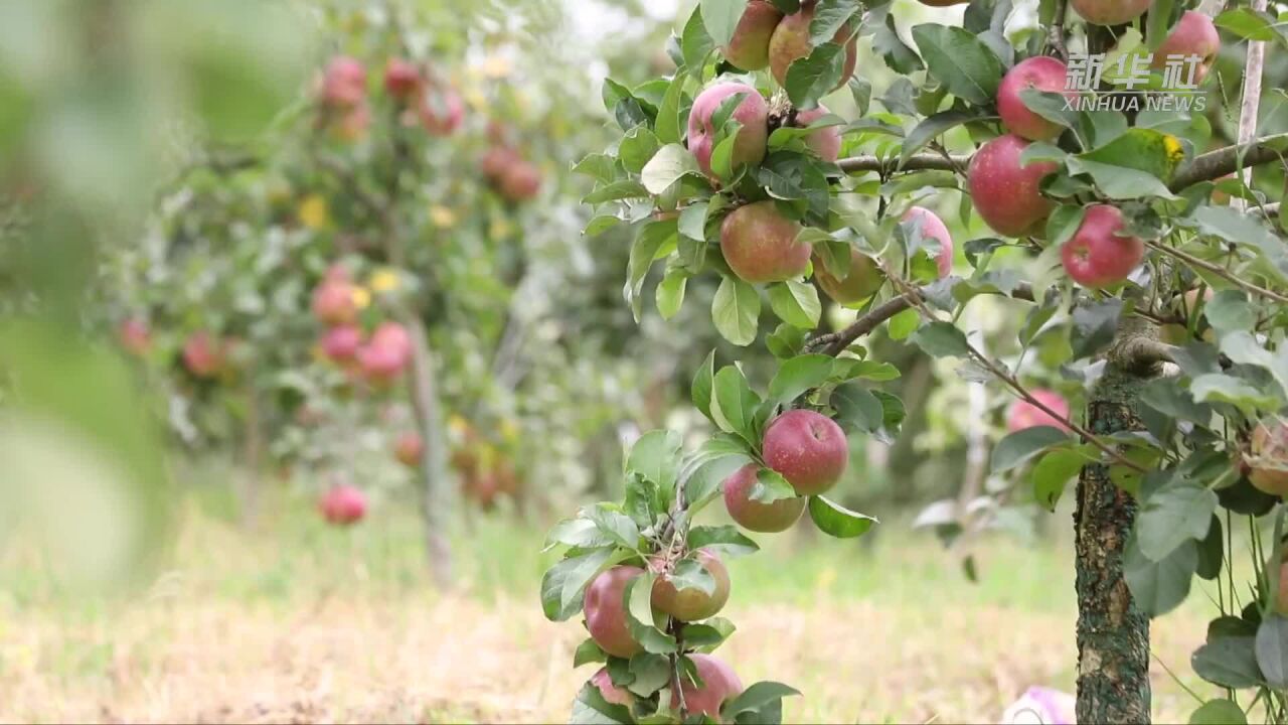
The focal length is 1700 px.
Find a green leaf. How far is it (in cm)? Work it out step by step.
Position in the image: (960, 62)
Opposite edges: (916, 26), (996, 95)
Size in pixels = sqrt((996 - 916)^2 + (95 - 26)^2) = 106 px
Actual size ≈ 7.8 cm
Distance = focal length * actual size / size in pixels = 1700 * 7.8 / 106 = 125.1 cm
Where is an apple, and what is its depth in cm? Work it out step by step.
Position in the image: (1008, 187)
Opposite edges: (990, 141), (1026, 235)
Size in pixels = sqrt((1026 - 990)^2 + (235 - 141)^2) = 101 px
Actual size ≈ 7.3 cm
Distance = focal length * actual size / size in pixels = 1700 * 7.3 / 101 = 122.9 cm
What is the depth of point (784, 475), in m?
1.388
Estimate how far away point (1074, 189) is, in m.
1.195
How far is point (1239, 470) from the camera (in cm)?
120.9
